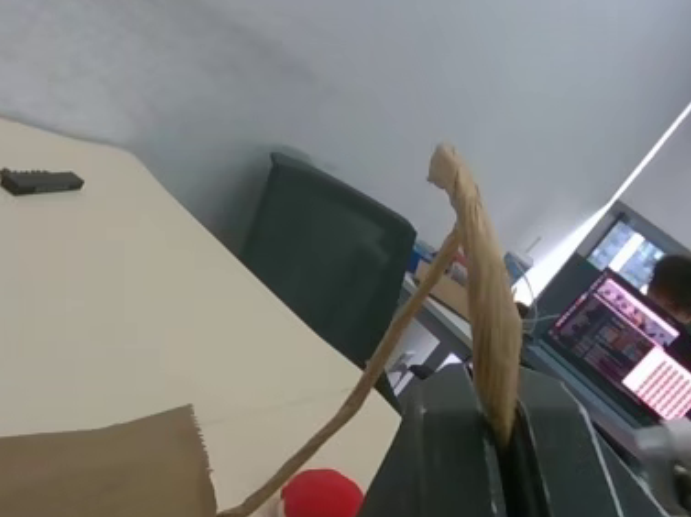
distance from camera to the surface at (187, 15) (centimetres) = 91
the surface at (24, 30) compared to the surface at (528, 400), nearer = surface at (528, 400)
3D distance between the surface at (202, 6) and the surface at (528, 400) (centimetres) = 92
extra camera distance the surface at (173, 114) compared to the surface at (567, 495) (centimetres) = 93
range the surface at (173, 114) to the surface at (107, 87) (centimetres) = 12
the surface at (202, 6) range from camera (centimetres) = 92
line length the surface at (187, 15) to the surface at (24, 30) (centimetres) = 20
the surface at (107, 87) distance to camera (centimetres) = 89
